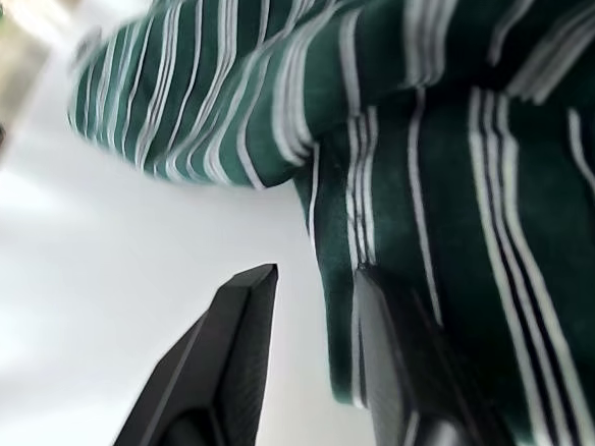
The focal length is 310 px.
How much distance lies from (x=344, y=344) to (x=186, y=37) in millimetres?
172

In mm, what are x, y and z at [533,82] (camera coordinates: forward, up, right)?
(85, 38, 65)

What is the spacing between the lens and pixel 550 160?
79 mm

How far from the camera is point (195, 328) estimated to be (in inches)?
2.53

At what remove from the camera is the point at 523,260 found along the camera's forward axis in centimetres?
7.5

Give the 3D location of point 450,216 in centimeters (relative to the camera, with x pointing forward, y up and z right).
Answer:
(8.6, 0.2, 4.3)

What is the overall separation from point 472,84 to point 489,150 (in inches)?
0.83

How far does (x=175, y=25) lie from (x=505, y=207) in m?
0.183

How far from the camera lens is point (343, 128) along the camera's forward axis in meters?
0.105

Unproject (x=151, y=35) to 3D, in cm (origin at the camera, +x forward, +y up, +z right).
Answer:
(18.7, 10.7, -8.4)

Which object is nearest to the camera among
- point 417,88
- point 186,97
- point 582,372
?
point 582,372

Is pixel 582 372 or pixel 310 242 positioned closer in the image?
pixel 582 372

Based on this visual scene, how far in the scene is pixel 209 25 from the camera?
161 mm

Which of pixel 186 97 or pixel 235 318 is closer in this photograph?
pixel 235 318

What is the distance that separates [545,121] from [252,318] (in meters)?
0.092

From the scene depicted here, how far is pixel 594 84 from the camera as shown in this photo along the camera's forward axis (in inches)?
3.07

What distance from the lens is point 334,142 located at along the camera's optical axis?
107mm

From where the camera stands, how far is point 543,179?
7.8cm

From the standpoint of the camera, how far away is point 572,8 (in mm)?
75

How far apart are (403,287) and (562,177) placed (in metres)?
0.049

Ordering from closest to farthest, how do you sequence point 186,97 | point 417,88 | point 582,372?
1. point 582,372
2. point 417,88
3. point 186,97

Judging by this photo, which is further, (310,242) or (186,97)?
(186,97)

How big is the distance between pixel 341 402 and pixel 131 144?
0.185m
